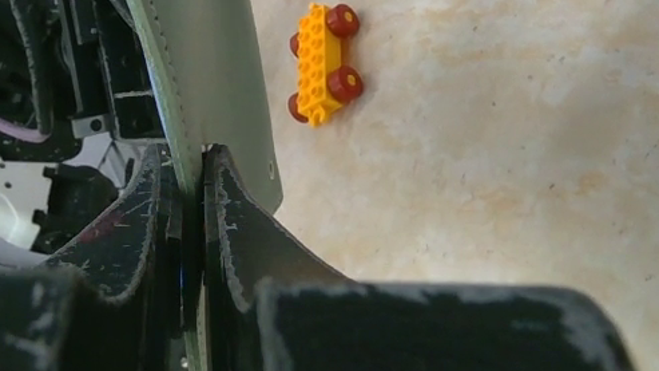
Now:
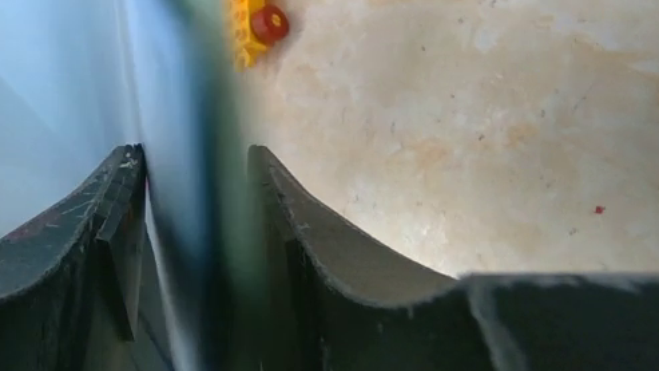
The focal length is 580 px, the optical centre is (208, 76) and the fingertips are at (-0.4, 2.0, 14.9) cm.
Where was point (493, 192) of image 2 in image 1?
[565, 239]
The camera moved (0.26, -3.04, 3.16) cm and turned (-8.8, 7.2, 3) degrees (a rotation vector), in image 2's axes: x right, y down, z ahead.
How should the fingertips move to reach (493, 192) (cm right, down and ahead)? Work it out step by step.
Match in image 1: (565, 239)
Lens distortion: small
Without the rotation = (565, 239) rotated by (8.8, -7.2, -3) degrees = (468, 124)
Disparity in y = 124 - 192 = -68 px
Pixels from centre = 124 - 76 = 48 px
Depth = (focal length · move down - pixels from centre · move ahead) / disparity = (580 · (-3.04) - 48 · 3.16) / (-68) = (-1763.2 - 151.68) / (-68) = -1914.88 / (-68) = 28.2 cm
Right of the camera = (x - centre x) · depth / focal length = (493 - 208) · 28.2 / 580 = 13.9 cm
Down from the camera = (y - centre y) · depth / focal length = (192 - 76) · 28.2 / 580 = 5.6 cm
From the fingertips = (right, down, depth) - fingertips = (13.9, 5.6, 28.2) - (-0.4, 2.0, 14.9) = (14.3, 3.6, 13.3) cm
Between the fingers? no
